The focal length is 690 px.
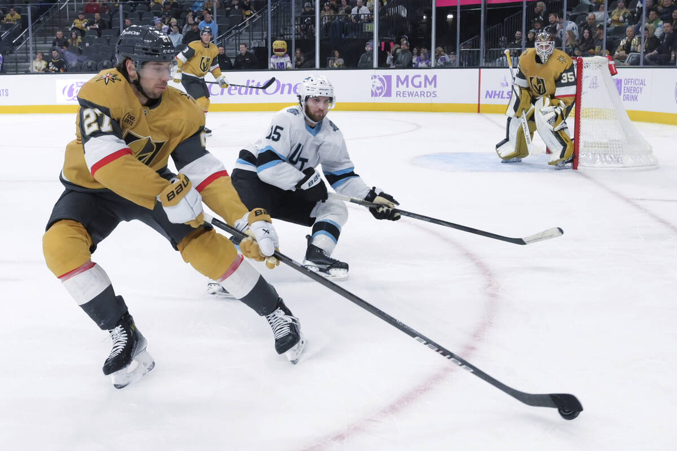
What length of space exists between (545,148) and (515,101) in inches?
45.1

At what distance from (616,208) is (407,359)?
2576 mm

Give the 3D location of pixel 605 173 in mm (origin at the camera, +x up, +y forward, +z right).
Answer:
(404, 5344, 2068)

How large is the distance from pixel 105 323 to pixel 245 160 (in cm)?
134

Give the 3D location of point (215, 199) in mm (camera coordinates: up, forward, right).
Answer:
(78, 2088, -373)

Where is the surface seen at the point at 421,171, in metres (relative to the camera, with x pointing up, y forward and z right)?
(0.44, 5.54, 0.66)

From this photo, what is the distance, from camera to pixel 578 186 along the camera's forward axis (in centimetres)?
487

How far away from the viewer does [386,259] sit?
318 cm

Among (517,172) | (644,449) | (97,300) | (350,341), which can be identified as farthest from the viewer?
(517,172)

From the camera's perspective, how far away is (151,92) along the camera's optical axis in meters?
1.95

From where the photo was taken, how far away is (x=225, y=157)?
6309mm

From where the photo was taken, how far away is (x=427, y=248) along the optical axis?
3344 mm

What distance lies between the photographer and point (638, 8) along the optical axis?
8.95m

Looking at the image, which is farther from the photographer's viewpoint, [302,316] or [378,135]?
[378,135]

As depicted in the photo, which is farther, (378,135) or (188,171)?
(378,135)

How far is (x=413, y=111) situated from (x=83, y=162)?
9.19m

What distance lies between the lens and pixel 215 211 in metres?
2.14

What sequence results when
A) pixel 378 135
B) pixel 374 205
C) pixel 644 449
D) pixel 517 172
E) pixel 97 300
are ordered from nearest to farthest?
pixel 644 449, pixel 97 300, pixel 374 205, pixel 517 172, pixel 378 135

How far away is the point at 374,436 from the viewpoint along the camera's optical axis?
1.63 meters

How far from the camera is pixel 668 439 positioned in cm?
160

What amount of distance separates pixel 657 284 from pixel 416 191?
2185 mm

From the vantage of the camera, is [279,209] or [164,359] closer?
[164,359]

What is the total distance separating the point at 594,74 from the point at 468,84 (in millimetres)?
4741
